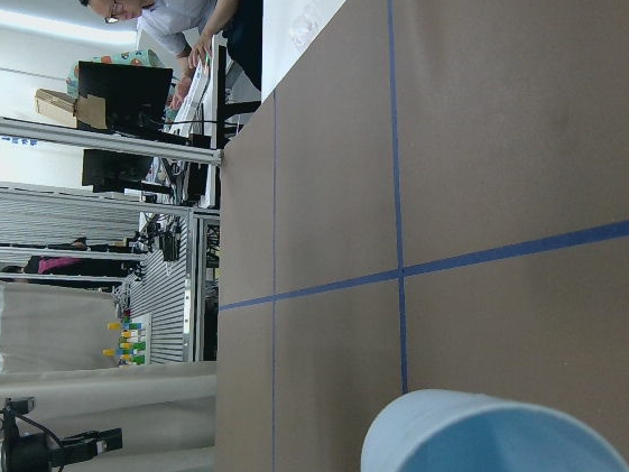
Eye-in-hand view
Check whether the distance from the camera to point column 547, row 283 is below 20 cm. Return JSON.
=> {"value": false}
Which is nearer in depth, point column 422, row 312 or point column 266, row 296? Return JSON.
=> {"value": "point column 422, row 312"}
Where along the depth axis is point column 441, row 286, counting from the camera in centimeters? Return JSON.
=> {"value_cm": 52.2}
